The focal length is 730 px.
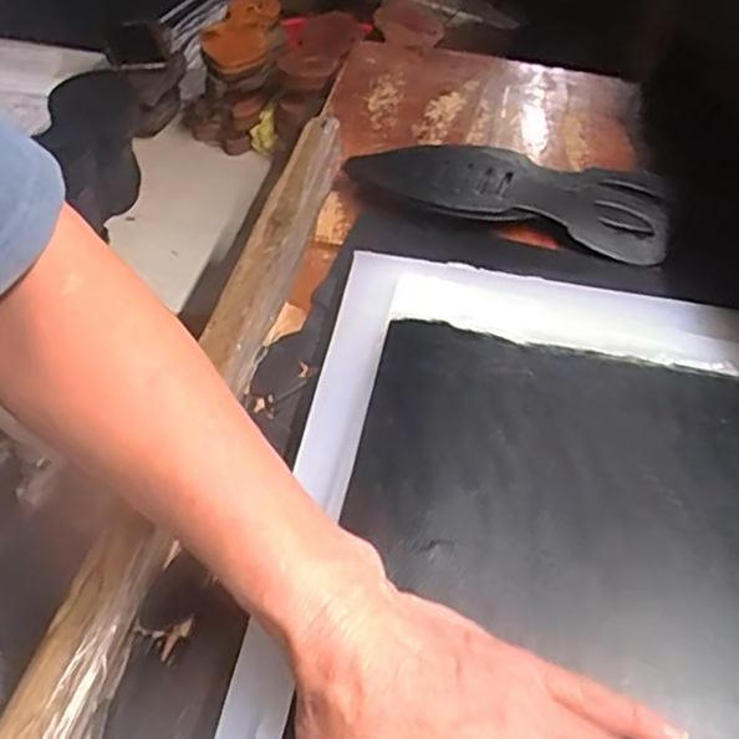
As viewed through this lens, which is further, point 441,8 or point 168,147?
point 441,8

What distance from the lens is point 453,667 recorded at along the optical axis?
283 mm

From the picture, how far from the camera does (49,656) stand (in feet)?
1.099

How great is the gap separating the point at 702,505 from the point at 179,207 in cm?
80.0

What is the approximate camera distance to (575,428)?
1.423 ft

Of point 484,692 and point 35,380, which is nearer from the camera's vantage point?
point 484,692

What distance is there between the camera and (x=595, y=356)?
0.485 metres

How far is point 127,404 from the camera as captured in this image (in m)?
0.309

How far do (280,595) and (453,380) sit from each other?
20.7 cm

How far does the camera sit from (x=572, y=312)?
0.519 meters

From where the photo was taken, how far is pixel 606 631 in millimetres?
342

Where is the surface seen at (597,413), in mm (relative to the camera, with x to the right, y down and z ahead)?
(139, 27, 446)

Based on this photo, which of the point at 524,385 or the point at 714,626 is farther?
the point at 524,385

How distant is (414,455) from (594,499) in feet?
0.328

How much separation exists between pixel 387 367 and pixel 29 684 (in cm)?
25.5

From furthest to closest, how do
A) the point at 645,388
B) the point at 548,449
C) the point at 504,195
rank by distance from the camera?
the point at 504,195, the point at 645,388, the point at 548,449

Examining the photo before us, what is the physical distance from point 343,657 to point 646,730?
0.129 meters

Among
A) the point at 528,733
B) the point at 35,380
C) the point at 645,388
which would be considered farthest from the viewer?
the point at 645,388

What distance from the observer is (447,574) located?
35.5 centimetres

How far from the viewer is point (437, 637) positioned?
0.297 m

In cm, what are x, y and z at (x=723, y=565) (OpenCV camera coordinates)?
(18.1, 10.0, 37.2)

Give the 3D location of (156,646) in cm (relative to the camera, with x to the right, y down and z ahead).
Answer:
(-10.7, 13.9, 36.6)

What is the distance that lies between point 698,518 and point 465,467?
0.127 m
